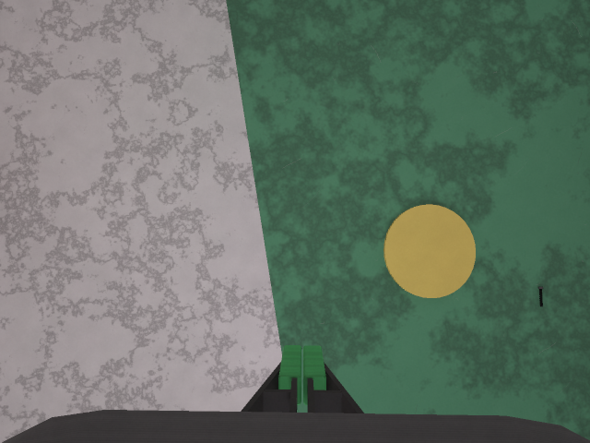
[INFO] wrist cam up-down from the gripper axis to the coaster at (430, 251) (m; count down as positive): -0.028
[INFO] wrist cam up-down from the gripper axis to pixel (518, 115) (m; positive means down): -0.173
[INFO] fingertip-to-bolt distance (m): 0.343
